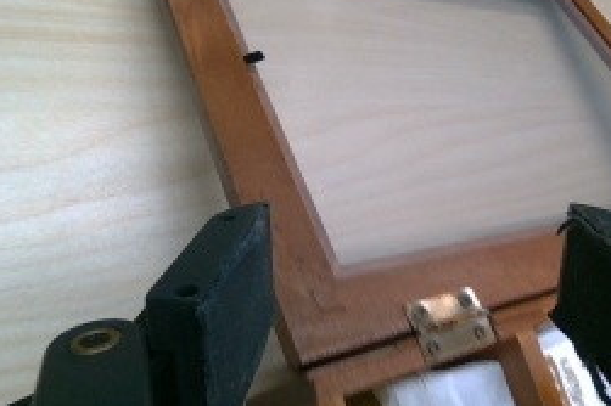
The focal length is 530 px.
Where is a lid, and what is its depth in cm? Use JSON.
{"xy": [434, 100], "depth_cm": 24.8}
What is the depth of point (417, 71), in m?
0.25
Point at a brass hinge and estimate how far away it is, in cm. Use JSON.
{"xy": [449, 317], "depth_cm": 13.8}
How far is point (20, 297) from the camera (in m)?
0.14
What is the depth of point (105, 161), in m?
0.16
